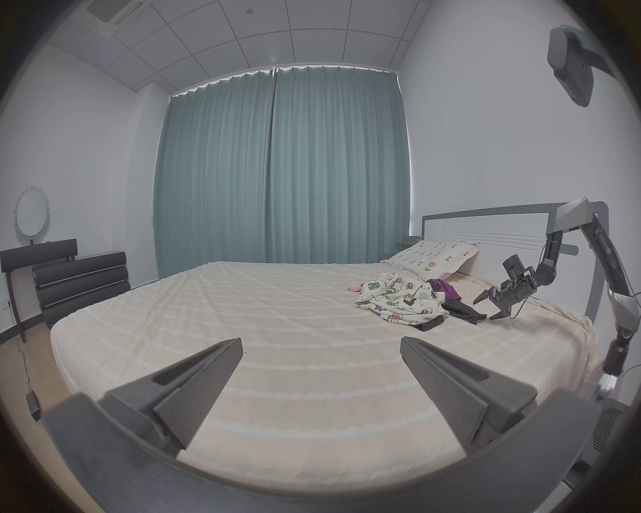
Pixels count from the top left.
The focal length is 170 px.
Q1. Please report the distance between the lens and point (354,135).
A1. Around 1.708 metres.

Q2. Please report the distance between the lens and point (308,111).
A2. Around 1.660 metres.

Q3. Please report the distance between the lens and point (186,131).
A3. Around 1.646 metres.

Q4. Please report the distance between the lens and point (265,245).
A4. Around 1.845 metres.

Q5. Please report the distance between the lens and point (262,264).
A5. Around 1.460 metres.

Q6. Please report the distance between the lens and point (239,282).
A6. Around 0.923 metres.

